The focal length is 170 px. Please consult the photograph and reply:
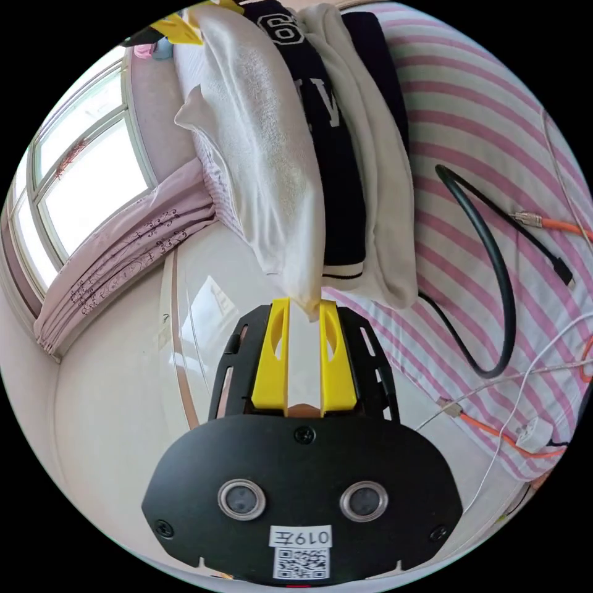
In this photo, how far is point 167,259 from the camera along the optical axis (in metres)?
1.21

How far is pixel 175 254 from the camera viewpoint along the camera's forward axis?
1.19m

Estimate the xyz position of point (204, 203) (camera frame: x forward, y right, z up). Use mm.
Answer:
(1282, -856, 867)

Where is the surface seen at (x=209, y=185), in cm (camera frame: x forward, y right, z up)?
(120.8, -78.7, 100.2)

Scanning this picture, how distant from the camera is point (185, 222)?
1233mm

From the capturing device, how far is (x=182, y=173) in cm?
103.2

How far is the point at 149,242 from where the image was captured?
1139 millimetres

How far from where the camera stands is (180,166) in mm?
1070

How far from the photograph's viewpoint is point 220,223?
1.24m

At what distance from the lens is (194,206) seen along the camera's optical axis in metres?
1.24

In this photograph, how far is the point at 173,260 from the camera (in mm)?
1118

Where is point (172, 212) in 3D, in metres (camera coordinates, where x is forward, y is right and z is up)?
(1.156, -1.109, 0.765)
